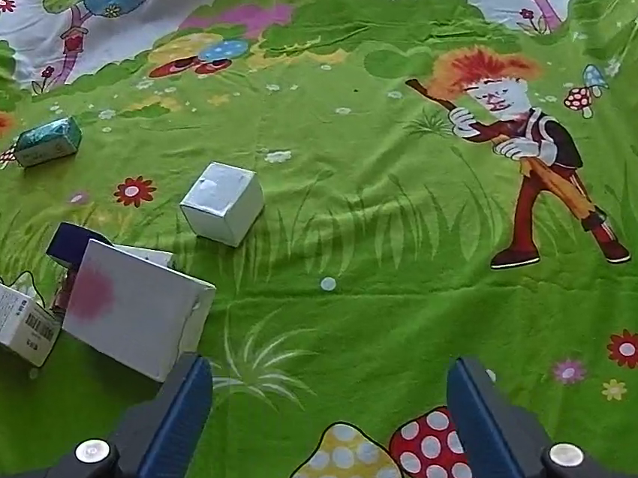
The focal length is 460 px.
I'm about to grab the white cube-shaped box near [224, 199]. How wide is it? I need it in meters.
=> About 0.051 m.
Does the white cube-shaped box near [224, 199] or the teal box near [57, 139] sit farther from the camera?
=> The teal box lies farther out.
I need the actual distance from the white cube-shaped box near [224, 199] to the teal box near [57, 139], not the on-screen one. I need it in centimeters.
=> roughly 21.9 cm
